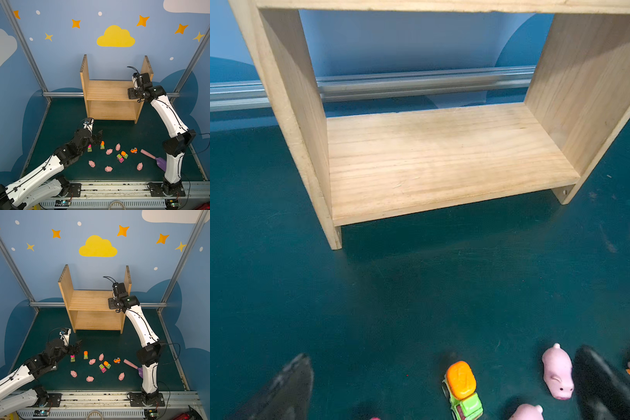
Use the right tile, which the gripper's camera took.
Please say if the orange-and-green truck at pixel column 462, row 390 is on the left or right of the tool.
right
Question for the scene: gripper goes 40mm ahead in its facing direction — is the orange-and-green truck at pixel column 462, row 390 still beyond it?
yes
